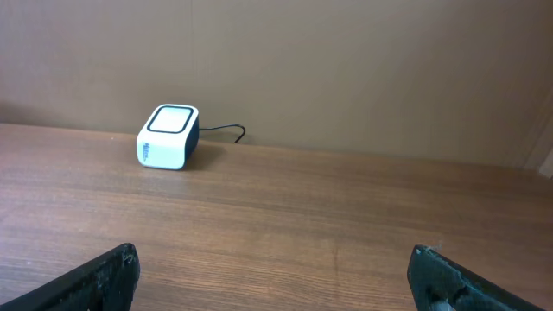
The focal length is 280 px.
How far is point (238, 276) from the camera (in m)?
0.31
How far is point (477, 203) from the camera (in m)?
0.47
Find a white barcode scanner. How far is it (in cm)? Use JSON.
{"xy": [168, 138], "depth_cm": 49.3}
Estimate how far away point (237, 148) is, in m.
0.61
